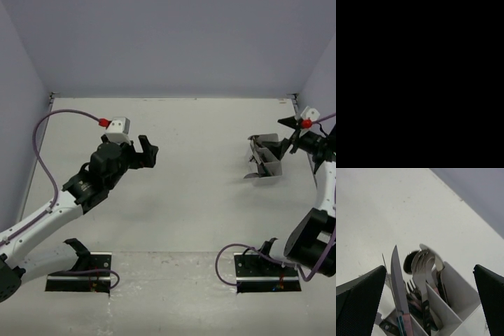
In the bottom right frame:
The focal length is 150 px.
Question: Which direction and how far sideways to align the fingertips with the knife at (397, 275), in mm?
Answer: left 42 mm

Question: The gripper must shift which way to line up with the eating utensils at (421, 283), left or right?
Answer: left

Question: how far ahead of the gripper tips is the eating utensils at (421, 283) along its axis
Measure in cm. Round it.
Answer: 3 cm

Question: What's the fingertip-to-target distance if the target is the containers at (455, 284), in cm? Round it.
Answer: 14 cm

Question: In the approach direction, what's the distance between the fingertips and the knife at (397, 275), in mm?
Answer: 11 mm

